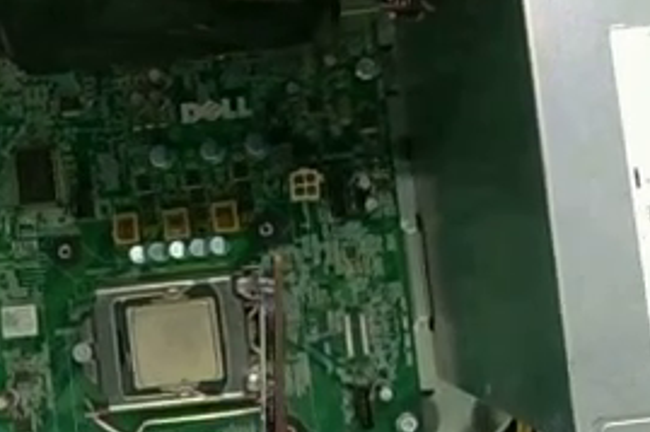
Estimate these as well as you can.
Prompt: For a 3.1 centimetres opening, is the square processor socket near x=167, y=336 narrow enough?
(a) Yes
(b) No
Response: b

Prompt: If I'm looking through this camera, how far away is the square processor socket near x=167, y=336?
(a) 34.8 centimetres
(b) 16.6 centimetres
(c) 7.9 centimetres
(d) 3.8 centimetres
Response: a

